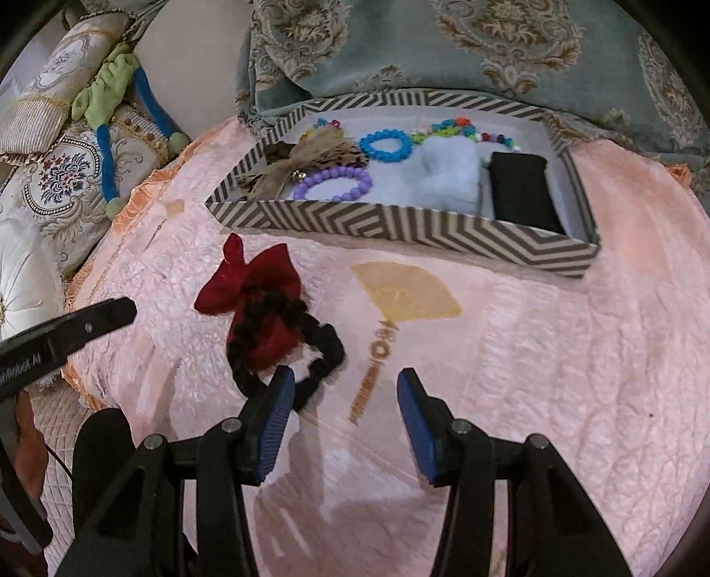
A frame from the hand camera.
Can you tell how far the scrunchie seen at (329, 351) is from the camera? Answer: Around 146 millimeters
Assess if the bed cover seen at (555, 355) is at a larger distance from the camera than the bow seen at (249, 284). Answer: Nope
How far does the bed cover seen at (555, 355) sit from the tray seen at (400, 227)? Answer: Around 125 millimeters
